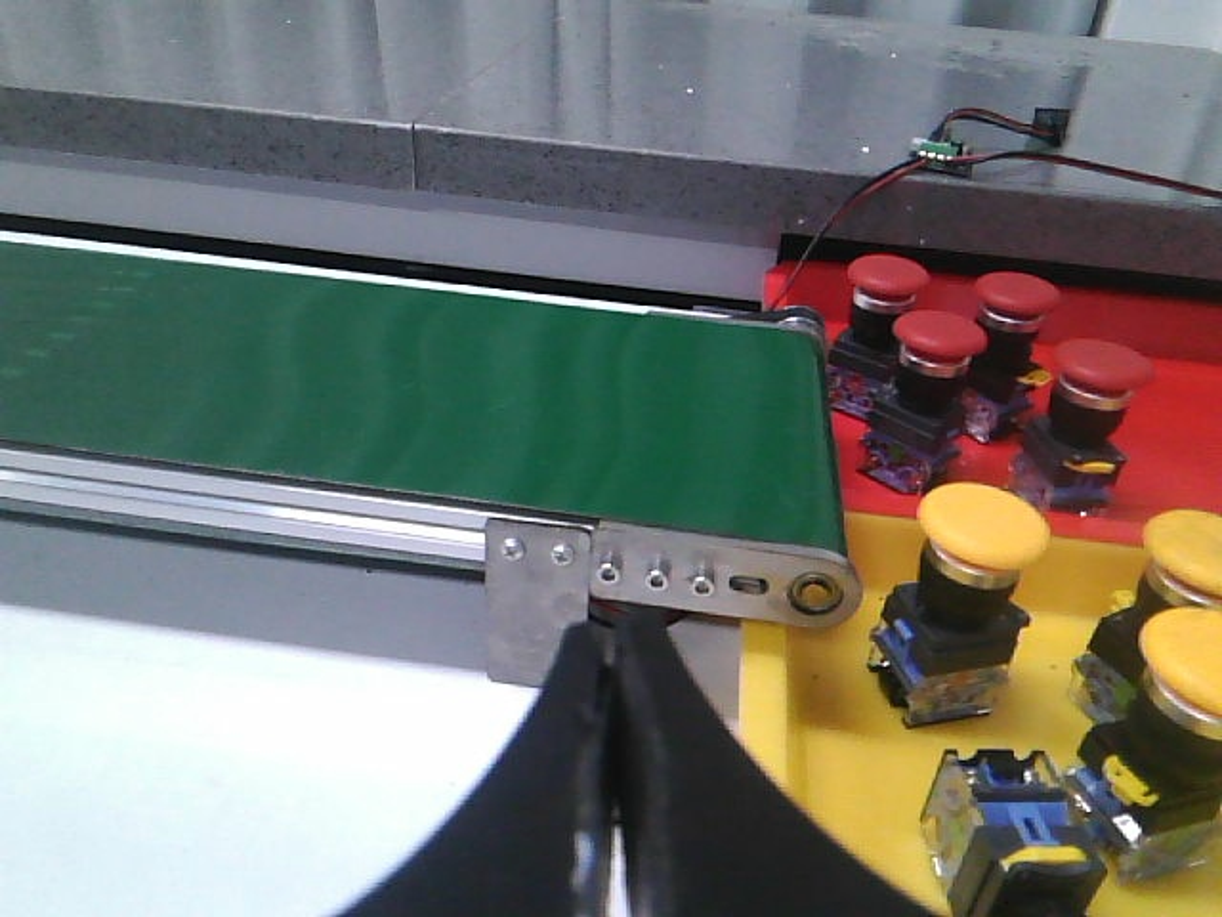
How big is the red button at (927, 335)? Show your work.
Real size ≈ 3.7 cm
Edge pixels: (893, 331), (986, 342)
Apparent size = √((986 - 893)² + (342 - 331)²) = 94 px
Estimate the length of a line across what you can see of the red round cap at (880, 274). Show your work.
Real size ≈ 3.6 cm
Edge pixels: (848, 271), (927, 280)
Apparent size = √((927 - 848)² + (280 - 271)²) = 80 px
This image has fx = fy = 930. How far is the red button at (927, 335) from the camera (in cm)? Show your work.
Distance = focal length · real size / apparent size = 930 · 3.7 / 94 = 36.6 cm
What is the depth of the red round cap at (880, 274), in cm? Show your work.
Distance = focal length · real size / apparent size = 930 · 3.6 / 80 = 41.9 cm
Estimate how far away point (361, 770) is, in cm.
29.4
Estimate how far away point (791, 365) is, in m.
0.38
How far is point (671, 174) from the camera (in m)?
0.53
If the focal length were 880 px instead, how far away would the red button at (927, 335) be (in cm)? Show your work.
Distance = focal length · real size / apparent size = 880 · 3.7 / 94 = 34.6 cm
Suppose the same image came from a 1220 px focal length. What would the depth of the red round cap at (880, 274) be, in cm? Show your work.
Distance = focal length · real size / apparent size = 1220 · 3.6 / 80 = 54.9 cm
